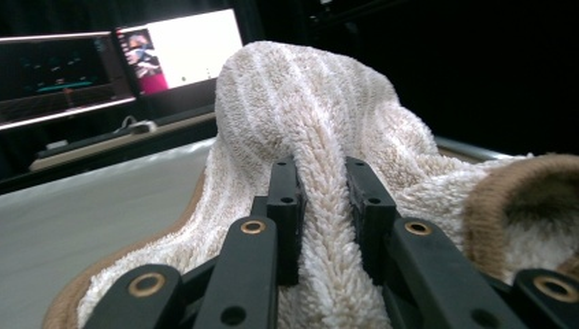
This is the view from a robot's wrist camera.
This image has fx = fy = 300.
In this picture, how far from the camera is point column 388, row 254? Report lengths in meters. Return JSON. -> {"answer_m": 0.08}
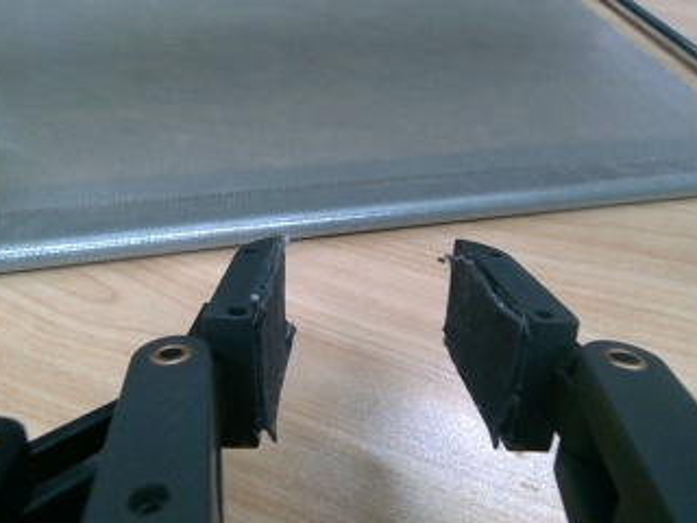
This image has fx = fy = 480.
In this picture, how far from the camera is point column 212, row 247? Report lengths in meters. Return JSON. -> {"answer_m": 0.17}
